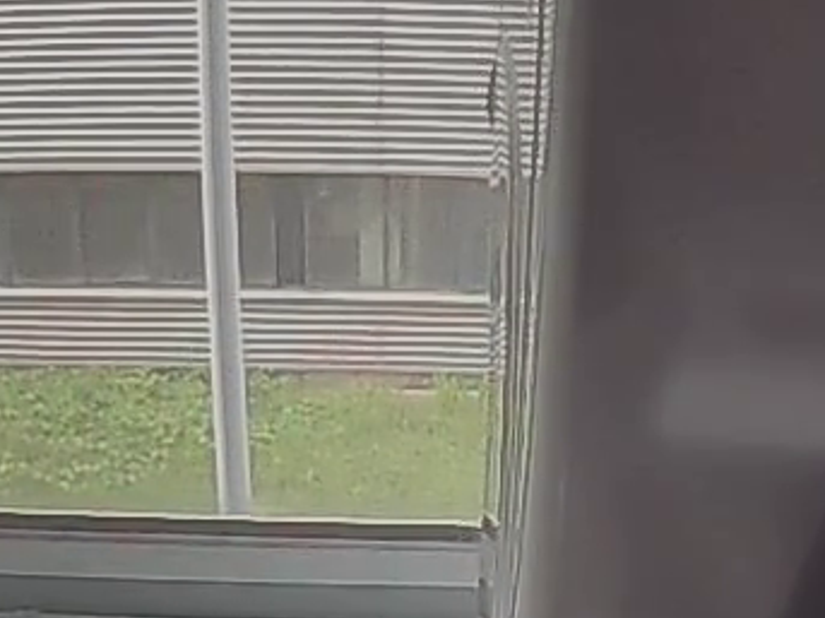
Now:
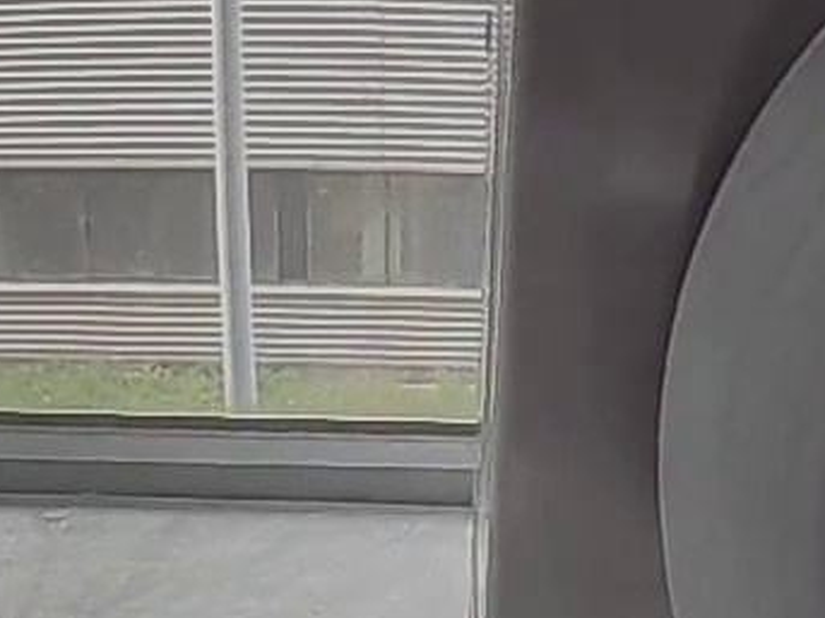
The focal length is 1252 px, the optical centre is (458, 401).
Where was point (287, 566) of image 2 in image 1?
out of view
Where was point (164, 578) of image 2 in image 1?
out of view
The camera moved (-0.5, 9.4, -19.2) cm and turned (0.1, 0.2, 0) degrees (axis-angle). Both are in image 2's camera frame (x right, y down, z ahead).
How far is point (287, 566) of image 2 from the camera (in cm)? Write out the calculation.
Same point in image 1: out of view, so can't triangulate
Estimated depth ≈ 118.2 cm
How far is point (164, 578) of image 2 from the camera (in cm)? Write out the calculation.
Same point in image 1: out of view, so can't triangulate
Estimated depth ≈ 116.0 cm
